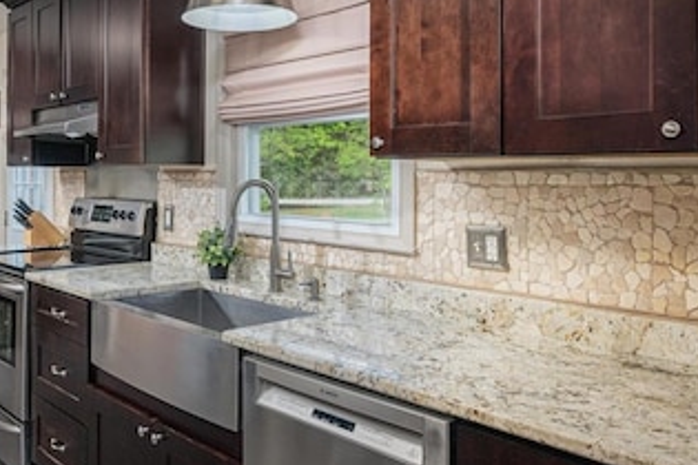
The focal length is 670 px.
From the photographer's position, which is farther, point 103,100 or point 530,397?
point 103,100

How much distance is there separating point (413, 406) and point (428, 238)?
0.79 metres

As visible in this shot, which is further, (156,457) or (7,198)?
(7,198)

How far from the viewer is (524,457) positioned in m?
1.27

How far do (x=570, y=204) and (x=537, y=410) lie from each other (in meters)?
0.69

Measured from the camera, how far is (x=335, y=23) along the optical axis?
2365 millimetres

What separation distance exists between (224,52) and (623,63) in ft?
6.02

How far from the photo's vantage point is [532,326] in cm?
187

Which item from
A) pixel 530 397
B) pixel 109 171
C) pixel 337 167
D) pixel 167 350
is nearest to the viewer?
pixel 530 397

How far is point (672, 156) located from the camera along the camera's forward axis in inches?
59.8

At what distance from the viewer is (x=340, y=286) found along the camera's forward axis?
7.66ft

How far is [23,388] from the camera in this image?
277 centimetres

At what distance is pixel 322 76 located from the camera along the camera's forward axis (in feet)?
7.89

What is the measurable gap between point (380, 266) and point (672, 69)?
1.13 m

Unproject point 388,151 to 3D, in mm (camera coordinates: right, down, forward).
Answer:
(97, -221, 1811)

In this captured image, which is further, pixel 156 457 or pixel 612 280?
pixel 156 457

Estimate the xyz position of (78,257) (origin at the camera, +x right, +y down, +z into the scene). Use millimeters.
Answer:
(-1420, 134, 3350)

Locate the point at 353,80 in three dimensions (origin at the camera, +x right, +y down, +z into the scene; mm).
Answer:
(6, -531, 2311)

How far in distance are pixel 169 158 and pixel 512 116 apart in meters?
1.66

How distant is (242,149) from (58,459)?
1.47 m

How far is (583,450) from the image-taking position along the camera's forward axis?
1187 mm

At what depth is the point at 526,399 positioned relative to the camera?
4.53ft

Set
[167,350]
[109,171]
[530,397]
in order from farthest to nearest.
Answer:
[109,171], [167,350], [530,397]
